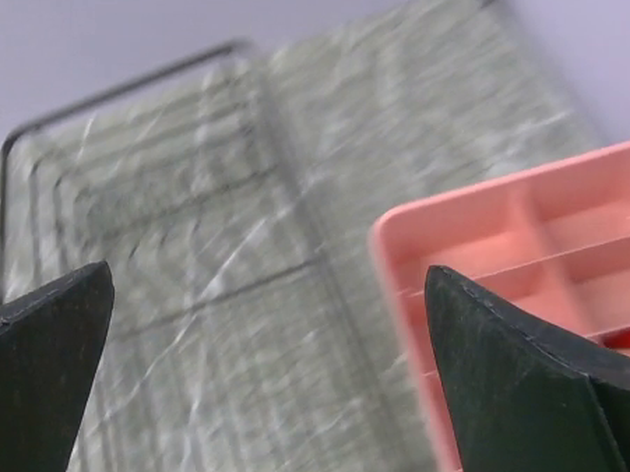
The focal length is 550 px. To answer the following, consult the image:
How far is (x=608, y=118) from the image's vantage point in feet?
1.726

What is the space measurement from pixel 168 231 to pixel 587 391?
20.05 inches

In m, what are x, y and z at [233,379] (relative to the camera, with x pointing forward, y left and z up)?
(0.467, 0.069, -0.121)

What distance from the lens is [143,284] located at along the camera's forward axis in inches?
20.65

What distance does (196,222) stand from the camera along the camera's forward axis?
0.546 meters

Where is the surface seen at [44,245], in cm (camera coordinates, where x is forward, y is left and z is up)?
(56.7, 28.8, -1.0)

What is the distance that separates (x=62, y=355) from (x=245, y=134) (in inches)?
19.28

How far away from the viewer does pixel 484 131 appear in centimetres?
53.8

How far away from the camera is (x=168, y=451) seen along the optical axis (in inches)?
17.64

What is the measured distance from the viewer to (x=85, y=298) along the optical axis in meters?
0.130

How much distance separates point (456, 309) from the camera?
5.02 inches

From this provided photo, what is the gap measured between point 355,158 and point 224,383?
248 millimetres

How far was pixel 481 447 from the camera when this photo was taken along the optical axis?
0.368ft

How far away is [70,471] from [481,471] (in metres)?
0.442

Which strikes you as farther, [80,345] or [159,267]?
[159,267]

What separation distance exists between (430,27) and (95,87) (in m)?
0.394

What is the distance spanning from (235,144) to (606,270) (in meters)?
0.367

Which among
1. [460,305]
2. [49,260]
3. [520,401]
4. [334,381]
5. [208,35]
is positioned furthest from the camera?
[208,35]

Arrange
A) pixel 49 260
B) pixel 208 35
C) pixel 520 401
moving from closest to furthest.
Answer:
pixel 520 401 → pixel 49 260 → pixel 208 35

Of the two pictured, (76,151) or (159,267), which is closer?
(159,267)

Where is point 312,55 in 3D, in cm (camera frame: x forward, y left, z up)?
(62.8, 0.4, 21.0)

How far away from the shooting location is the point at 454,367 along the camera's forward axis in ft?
0.420

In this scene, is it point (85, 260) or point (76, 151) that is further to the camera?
point (76, 151)
